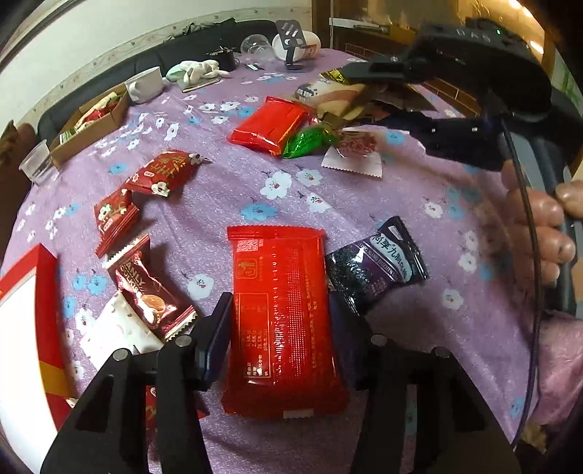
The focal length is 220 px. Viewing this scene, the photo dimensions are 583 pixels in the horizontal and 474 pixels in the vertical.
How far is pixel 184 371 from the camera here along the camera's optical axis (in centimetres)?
6.1

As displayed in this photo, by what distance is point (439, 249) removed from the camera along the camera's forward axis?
13.9 centimetres

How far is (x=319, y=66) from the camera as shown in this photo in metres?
0.39

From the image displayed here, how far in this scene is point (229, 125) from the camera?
236 millimetres

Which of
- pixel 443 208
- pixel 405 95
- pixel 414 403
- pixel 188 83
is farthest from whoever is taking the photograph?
pixel 188 83

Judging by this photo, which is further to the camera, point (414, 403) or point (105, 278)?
point (105, 278)

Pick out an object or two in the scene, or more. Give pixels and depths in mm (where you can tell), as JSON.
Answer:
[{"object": "brown packet", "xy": [149, 292], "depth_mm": 120}, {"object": "purple flowered tablecloth", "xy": [383, 204], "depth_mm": 165}, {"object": "long red snack packet", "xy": [281, 314], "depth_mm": 107}, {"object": "dark purple packet", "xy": [375, 266], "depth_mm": 118}, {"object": "plastic cup", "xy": [36, 164]}, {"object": "cardboard tray", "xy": [87, 124]}]

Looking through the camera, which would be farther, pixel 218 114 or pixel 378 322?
pixel 218 114

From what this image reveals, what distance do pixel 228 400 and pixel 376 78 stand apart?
19.3 centimetres

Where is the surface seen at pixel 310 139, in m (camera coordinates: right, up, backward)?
(0.028, 0.091, -0.189)

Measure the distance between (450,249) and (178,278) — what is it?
0.659 feet

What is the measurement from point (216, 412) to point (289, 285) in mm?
82

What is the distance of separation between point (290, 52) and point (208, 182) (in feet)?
1.32

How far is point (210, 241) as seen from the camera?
0.15m

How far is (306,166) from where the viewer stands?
192mm

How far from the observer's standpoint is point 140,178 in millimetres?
162

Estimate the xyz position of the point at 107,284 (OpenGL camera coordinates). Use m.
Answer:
(-0.134, -0.035, -0.134)

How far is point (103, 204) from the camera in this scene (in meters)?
0.17
